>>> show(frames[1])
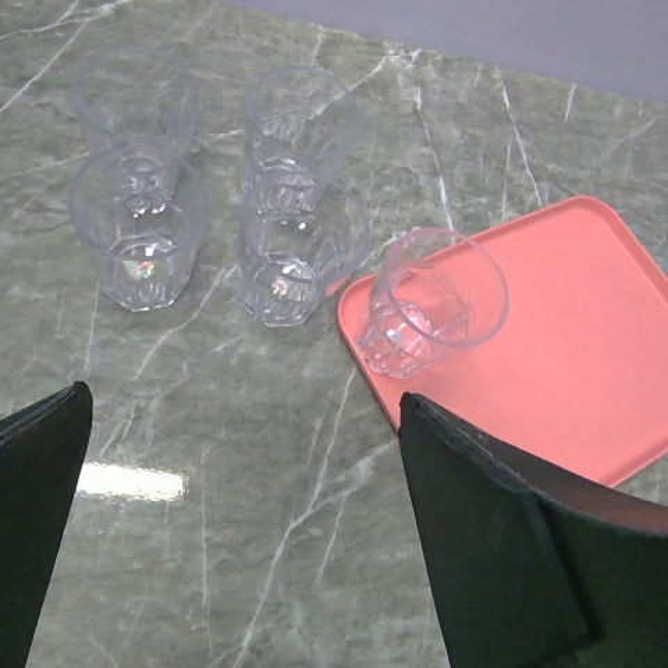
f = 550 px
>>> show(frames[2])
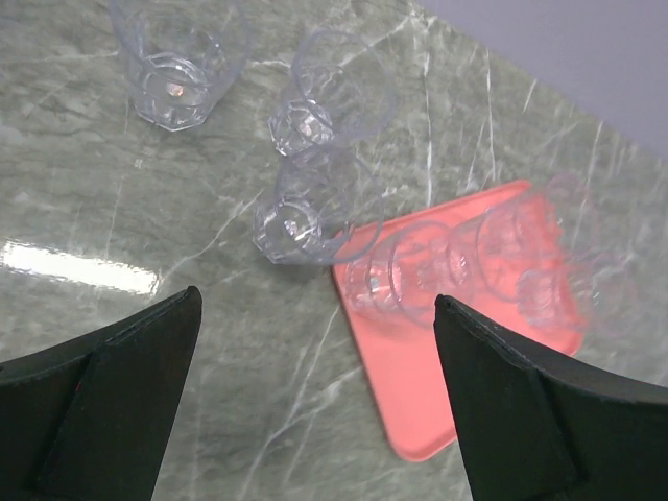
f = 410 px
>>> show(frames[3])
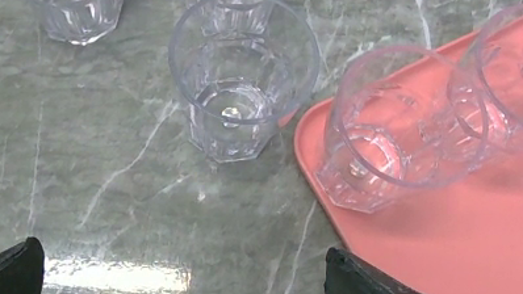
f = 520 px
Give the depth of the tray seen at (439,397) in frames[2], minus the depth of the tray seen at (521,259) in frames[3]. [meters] 0.056 meters
